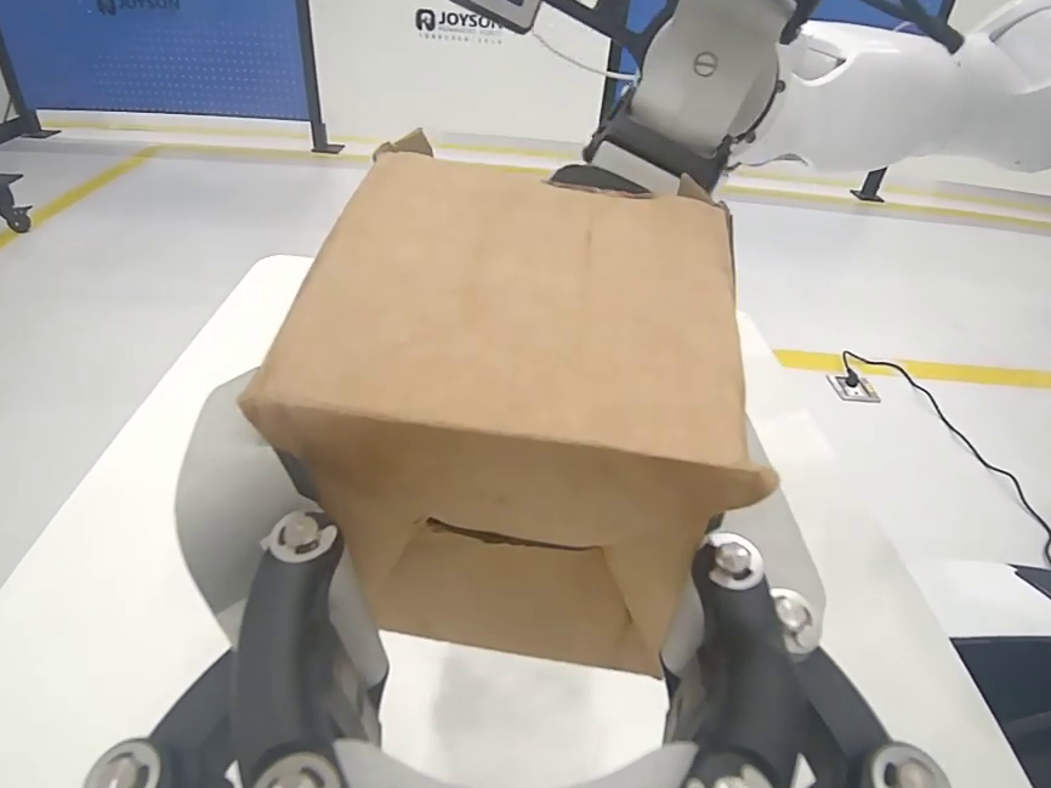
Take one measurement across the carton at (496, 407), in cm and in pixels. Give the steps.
Actual size ~ 7.6 cm
Endpoints: (261, 367), (749, 451)
Size in the image = sqrt((749 - 261)**2 + (451 - 367)**2) = 495 px
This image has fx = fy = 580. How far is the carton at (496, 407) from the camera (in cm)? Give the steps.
Depth = focal length * actual size / size in the image = 580 * 7.6 / 495 = 8.9 cm
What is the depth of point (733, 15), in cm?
19.8
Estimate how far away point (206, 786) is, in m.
0.07
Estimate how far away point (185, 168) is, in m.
2.61
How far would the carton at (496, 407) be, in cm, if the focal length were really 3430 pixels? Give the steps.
Depth = focal length * actual size / size in the image = 3430 * 7.6 / 495 = 52.7 cm
